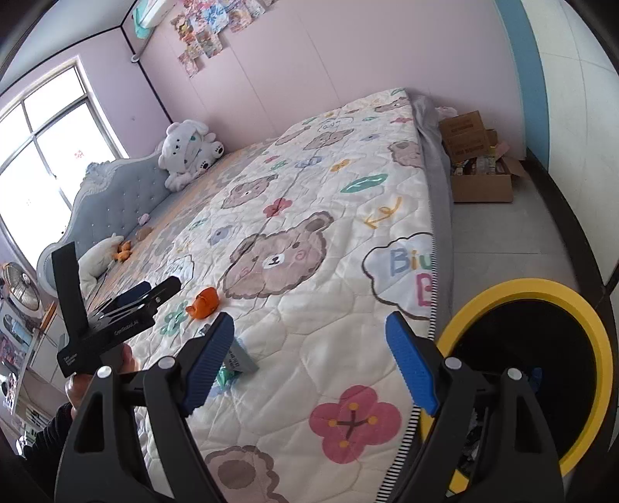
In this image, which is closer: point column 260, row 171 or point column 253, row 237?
point column 253, row 237
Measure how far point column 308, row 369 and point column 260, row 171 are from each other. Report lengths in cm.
89.7
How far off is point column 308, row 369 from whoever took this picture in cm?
23.9
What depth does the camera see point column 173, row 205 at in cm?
152.7
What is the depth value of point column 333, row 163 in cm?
67.2
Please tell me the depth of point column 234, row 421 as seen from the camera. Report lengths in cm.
21.0
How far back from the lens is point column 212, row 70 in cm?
143.5
